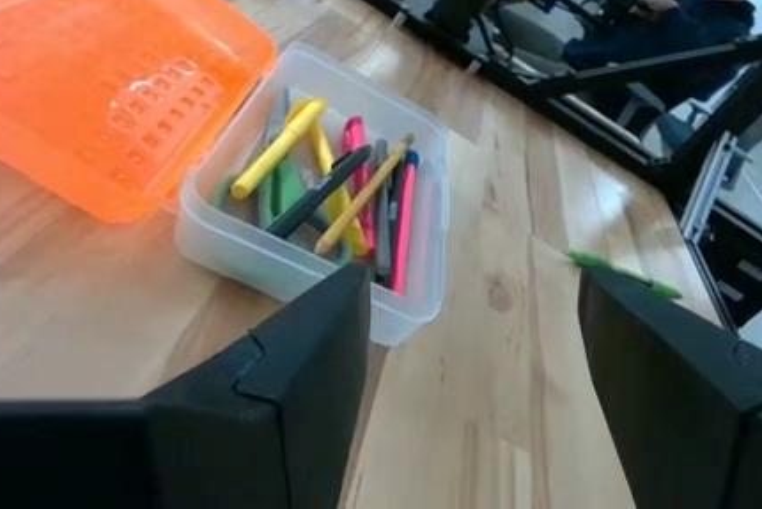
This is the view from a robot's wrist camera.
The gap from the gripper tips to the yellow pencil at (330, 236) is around twenty centimetres.
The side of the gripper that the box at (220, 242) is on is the left.
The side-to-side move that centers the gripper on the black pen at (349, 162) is six centimetres left.
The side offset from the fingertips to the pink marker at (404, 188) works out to three centimetres left.
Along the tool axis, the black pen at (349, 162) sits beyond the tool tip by twenty-five centimetres.
